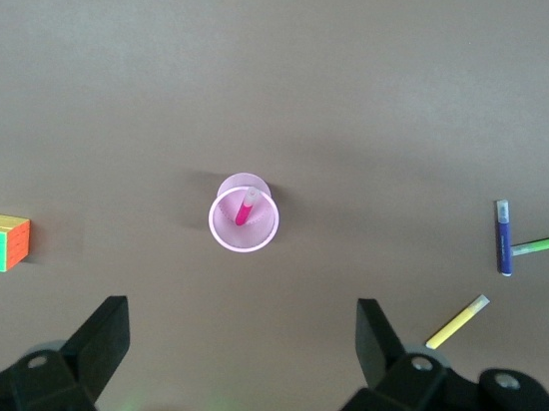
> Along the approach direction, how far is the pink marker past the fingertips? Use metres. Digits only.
0.324
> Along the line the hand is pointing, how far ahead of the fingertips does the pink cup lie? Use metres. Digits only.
0.373
